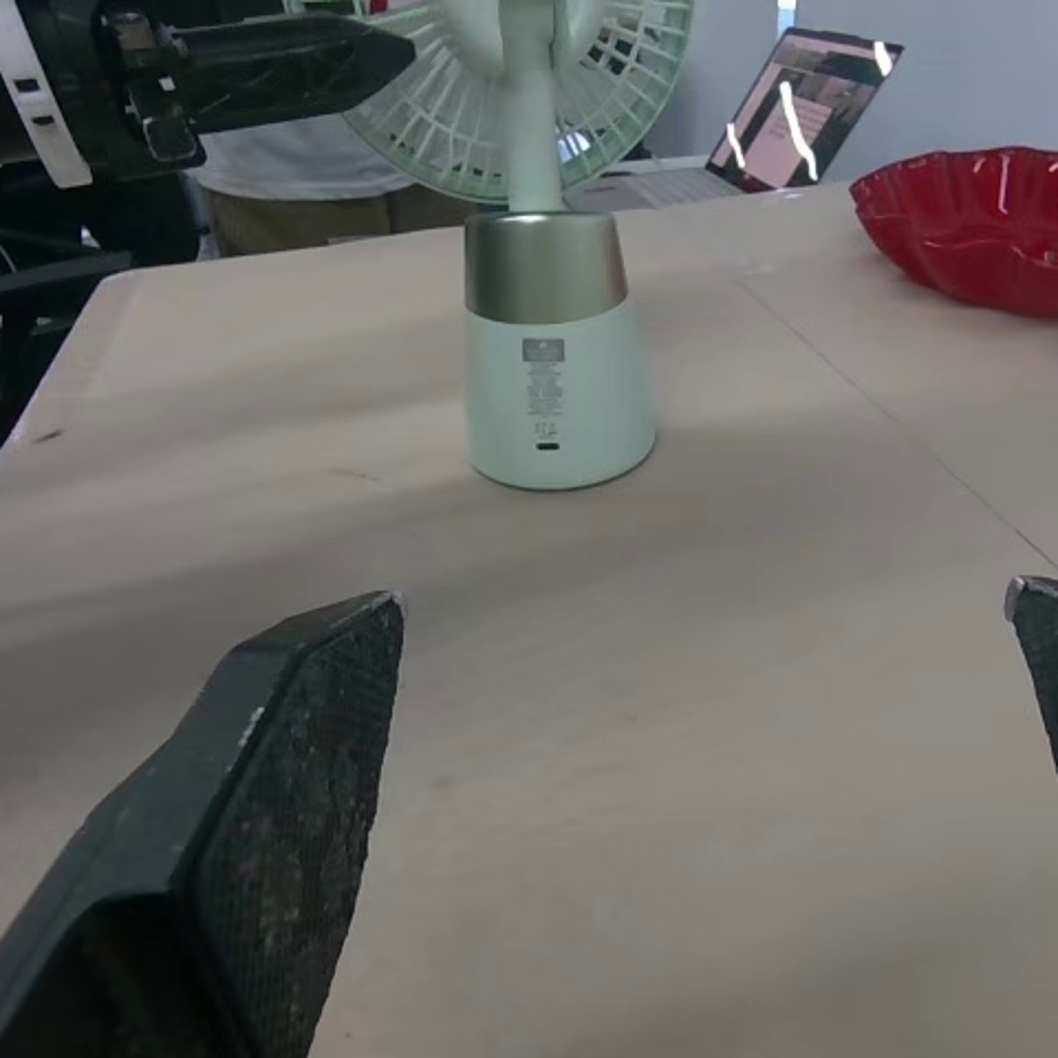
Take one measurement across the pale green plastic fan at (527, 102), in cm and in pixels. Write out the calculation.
Real span ≈ 11.0 cm
Endpoints: (366, 102), (666, 102)
Span in the image = 666 − 366 = 300 px
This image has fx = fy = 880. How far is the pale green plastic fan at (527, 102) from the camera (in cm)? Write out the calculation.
Distance from the camera = focal length × real span / span in the image = 880 × 11.0 / 300 = 32.3 cm
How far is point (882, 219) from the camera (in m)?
0.487
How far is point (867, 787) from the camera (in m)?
0.227
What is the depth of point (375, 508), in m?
0.345
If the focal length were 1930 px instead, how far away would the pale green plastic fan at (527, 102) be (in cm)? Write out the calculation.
Distance from the camera = focal length × real span / span in the image = 1930 × 11.0 / 300 = 70.8 cm
